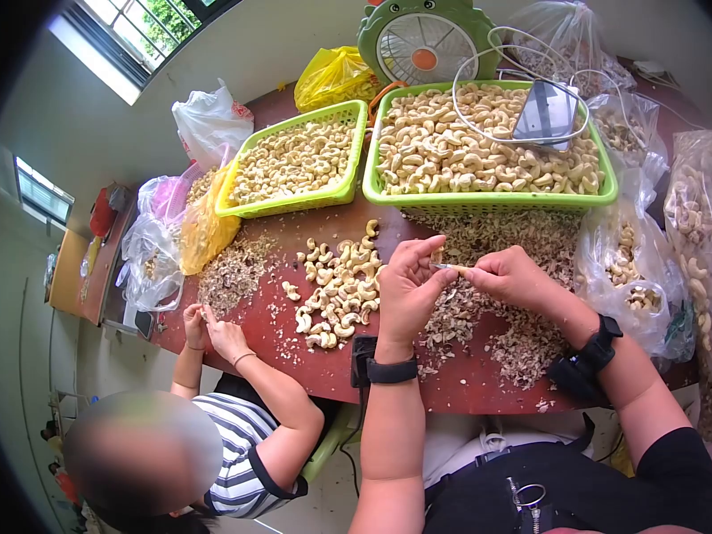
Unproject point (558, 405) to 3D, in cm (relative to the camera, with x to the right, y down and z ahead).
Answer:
(25.2, 17.5, 24.2)

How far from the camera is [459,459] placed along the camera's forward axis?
31.4cm

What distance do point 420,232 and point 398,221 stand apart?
0.043 meters

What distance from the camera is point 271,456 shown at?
0.307 metres

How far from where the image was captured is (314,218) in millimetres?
504

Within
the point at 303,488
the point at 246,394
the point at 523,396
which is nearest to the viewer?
the point at 523,396

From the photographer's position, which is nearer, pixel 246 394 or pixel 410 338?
pixel 410 338

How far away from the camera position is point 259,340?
46.0cm

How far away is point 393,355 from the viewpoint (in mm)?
281

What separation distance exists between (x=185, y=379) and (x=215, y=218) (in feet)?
1.162

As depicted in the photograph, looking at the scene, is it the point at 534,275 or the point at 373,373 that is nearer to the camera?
the point at 534,275

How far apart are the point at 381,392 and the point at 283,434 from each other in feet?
0.595

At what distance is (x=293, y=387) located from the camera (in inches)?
14.75

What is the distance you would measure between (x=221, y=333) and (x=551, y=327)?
483 millimetres

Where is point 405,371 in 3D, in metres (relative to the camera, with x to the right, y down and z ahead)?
(0.052, 0.115, 0.281)

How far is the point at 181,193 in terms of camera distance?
29.55 inches

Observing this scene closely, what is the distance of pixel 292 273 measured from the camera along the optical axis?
18.86 inches

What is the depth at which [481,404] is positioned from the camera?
0.287m

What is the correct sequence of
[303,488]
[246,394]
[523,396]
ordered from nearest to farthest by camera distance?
[523,396] < [303,488] < [246,394]

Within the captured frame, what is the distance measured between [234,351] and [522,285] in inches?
15.95

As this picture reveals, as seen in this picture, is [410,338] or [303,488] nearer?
[410,338]

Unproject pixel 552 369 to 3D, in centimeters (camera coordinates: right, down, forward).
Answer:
(23.2, 12.2, 24.7)

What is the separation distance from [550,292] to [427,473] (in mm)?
331
